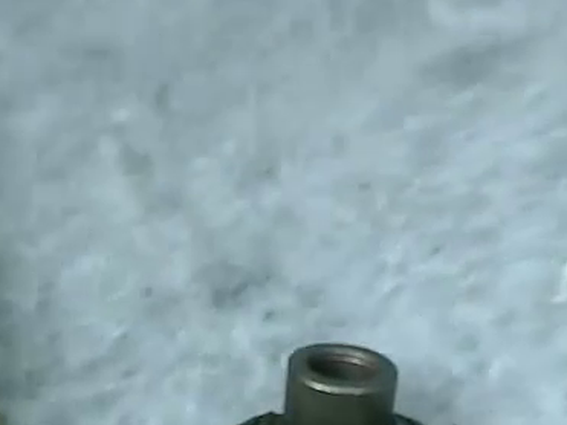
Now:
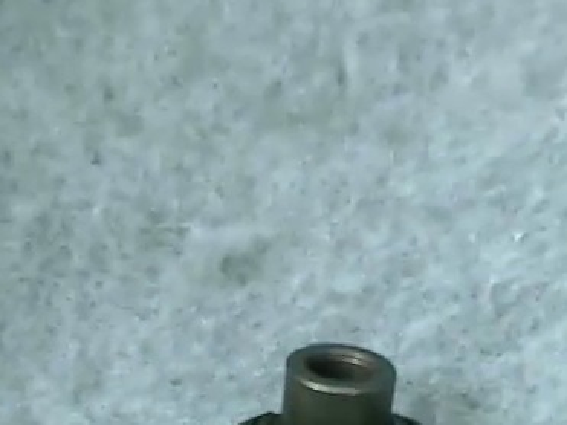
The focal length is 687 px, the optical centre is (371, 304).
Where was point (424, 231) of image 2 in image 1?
out of view
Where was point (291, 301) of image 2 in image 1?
[510, 118]
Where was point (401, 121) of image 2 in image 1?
out of view
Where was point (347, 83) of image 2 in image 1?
out of view
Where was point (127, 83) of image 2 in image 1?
out of view
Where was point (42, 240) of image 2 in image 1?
out of view
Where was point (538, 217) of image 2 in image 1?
out of view
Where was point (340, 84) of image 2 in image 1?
out of view
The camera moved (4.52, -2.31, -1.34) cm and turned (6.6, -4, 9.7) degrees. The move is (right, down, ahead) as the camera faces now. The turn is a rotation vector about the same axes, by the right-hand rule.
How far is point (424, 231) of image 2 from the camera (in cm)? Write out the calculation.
In image 1: out of view, so can't triangulate
Depth ~ 13.5 cm
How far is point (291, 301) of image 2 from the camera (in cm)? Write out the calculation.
In image 1: (510, 118)
Lens distortion: small
With the camera's turn undone = (510, 118) rotated by (-6.6, 4, -9.7) degrees = (530, 174)
Disparity in x = 530 - 291 = 239 px
Pixels from centre = 530 - 371 = 159 px
Depth = (focal length * move right - pixels from centre * move ahead) / disparity = (687 * 4.52 - 159 * (-1.34)) / 239 = (3105.24 - (-213.06)) / 239 = 3318.3 / 239 = 13.9 cm
